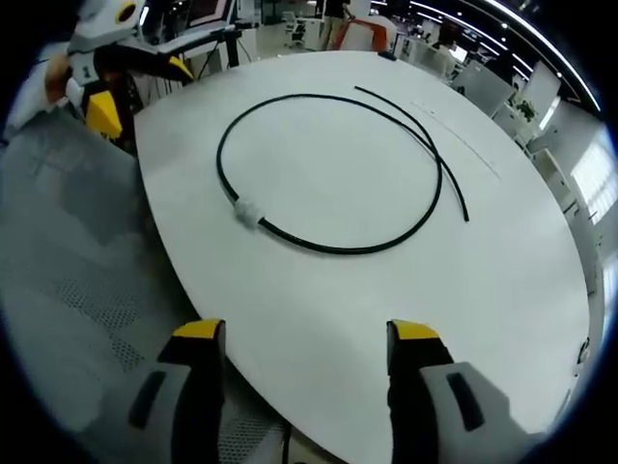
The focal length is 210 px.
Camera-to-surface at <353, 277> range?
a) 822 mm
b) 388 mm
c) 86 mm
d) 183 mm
d) 183 mm

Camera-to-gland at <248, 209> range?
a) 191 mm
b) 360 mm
a) 191 mm

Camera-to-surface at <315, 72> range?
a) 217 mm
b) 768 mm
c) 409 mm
c) 409 mm

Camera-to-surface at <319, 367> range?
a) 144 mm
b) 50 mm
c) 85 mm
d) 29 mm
a) 144 mm

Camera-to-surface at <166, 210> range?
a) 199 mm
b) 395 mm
a) 199 mm

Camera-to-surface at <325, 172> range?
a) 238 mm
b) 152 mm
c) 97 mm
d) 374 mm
a) 238 mm

